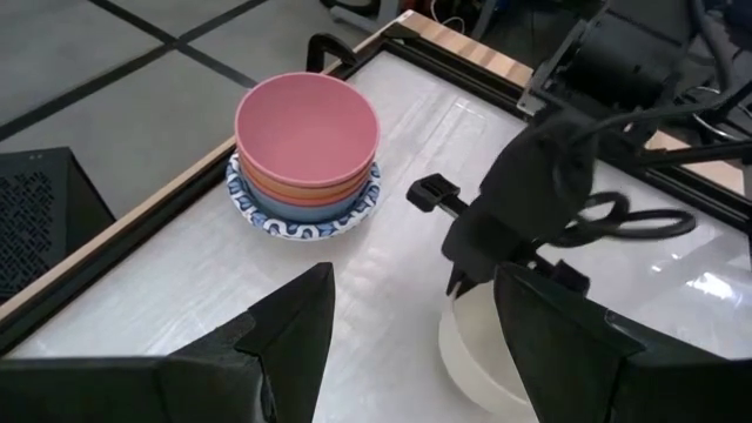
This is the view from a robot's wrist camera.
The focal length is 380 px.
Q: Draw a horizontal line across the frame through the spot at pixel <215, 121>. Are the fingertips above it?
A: No.
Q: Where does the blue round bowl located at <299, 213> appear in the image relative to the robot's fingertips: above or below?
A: The blue round bowl located at <299, 213> appears above the robot's fingertips in the image.
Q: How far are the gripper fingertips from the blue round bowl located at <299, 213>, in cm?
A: 33.2 cm in a straight line.
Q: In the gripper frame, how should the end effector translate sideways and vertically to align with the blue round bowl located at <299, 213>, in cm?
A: The gripper should go 10.1 cm to the left and 8.8 cm down.
